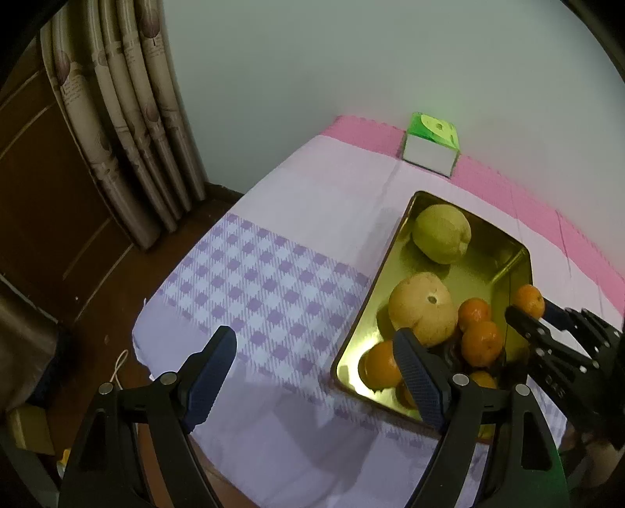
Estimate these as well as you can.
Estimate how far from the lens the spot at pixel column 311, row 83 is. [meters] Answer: 0.450 meters from the camera.
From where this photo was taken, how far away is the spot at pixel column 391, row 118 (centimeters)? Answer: Approximately 43.6 centimeters.
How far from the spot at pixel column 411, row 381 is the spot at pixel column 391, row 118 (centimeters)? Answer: Estimated: 52.4 centimeters.
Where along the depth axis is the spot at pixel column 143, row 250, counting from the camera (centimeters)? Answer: Around 87.7 centimeters.
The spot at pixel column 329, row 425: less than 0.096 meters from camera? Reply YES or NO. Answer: NO
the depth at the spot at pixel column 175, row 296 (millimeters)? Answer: Roughly 231 millimeters.
